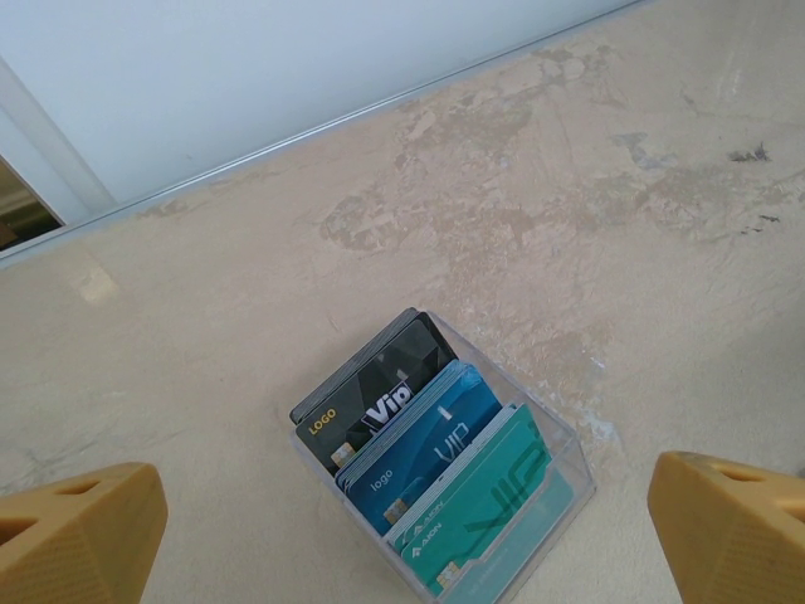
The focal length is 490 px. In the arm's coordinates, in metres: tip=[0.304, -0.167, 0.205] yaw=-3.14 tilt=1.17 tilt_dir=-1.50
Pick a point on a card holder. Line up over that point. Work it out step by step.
Card holder: pixel (493, 578)
Going straight down, the gripper lands: below the picture
Gap right in the picture ≈ 0.018 m
Gap up in the picture ≈ 0.015 m
Picture right, in the arm's axes = (cos(yaw), sin(yaw)) = (cos(-3.14), sin(-3.14)) = (-1.000, -0.002)
Picture up, in the arm's axes = (-sin(yaw), cos(yaw)) = (0.002, -1.000)
Move = gap right · picture right + gap up · picture up = 0.018 · (-1.000, -0.002) + 0.015 · (0.002, -1.000) = (-0.018, -0.015) m
New position = tip + move = (0.304, -0.167) + (-0.018, -0.015) = (0.286, -0.182) m
Length of the move = √((-0.018)² + (-0.015)²) = 0.023 m
Lined up already (within 0.02 m)? 0.023 ≥ 0.02, so no
